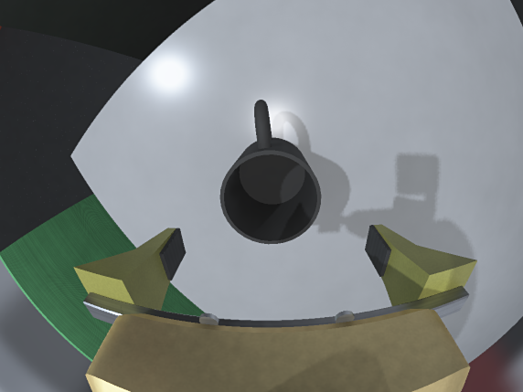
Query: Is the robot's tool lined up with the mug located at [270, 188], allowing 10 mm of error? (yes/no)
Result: No.
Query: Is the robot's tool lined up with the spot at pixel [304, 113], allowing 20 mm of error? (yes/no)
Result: No.
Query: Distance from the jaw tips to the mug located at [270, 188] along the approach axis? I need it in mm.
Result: 140 mm.
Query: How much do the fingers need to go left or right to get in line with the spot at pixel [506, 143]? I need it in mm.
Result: Right: 368 mm.
